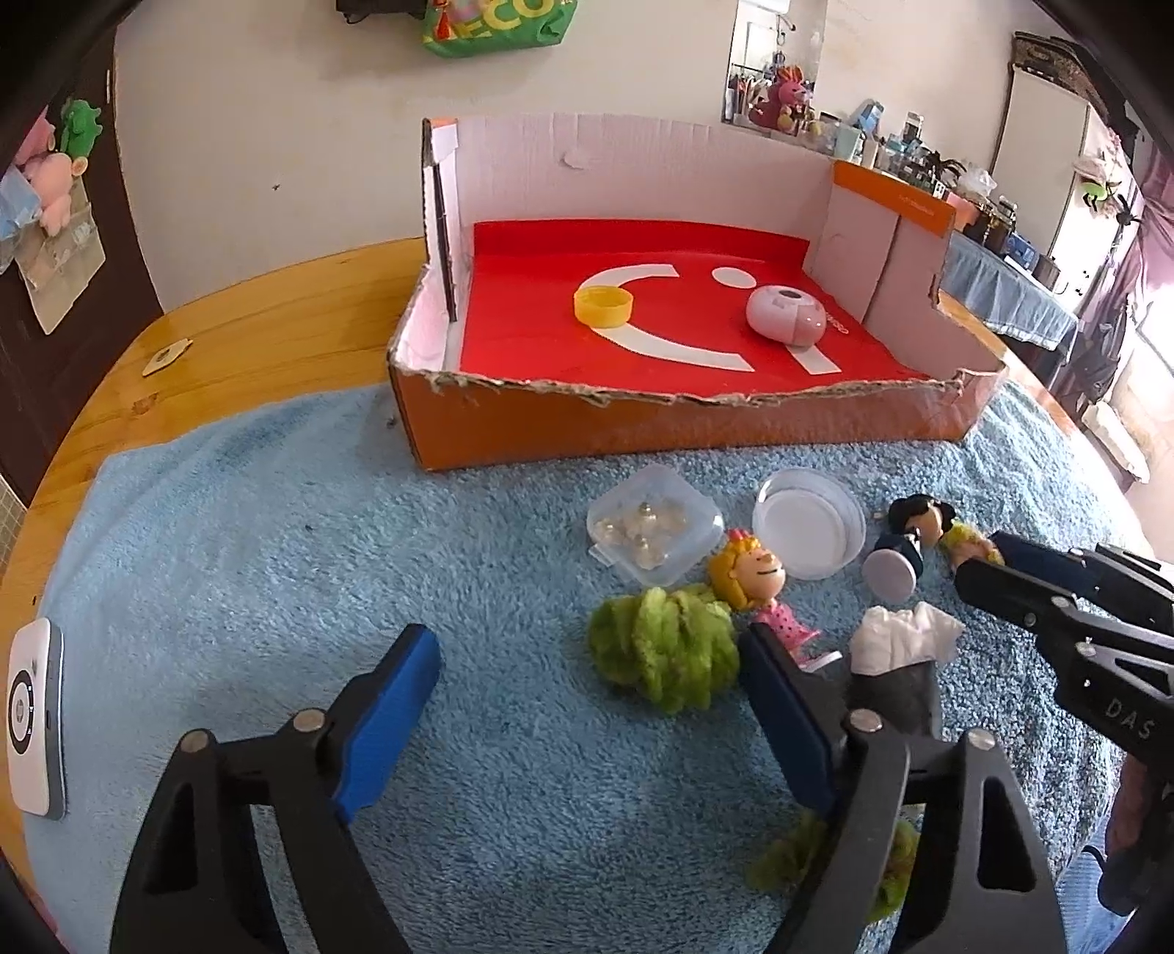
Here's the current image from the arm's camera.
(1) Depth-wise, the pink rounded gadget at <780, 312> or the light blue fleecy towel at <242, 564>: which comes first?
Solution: the light blue fleecy towel
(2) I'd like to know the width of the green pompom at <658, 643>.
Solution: 3.5 cm
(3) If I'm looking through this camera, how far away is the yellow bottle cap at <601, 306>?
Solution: 21.0 cm
